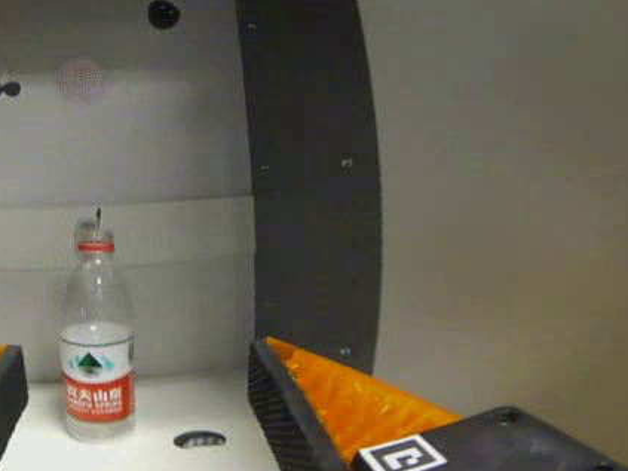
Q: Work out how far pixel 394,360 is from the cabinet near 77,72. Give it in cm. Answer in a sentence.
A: As the crow flies, pixel 394,360 to the cabinet near 77,72 is 42.3 centimeters.
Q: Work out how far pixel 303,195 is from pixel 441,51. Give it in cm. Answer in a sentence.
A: As the crow flies, pixel 303,195 to pixel 441,51 is 21.1 centimeters.
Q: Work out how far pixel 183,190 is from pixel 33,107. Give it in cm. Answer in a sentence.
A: As the crow flies, pixel 183,190 to pixel 33,107 is 19.0 centimeters.
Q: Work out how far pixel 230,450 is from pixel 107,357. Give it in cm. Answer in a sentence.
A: As the crow flies, pixel 230,450 to pixel 107,357 is 14.9 centimeters.
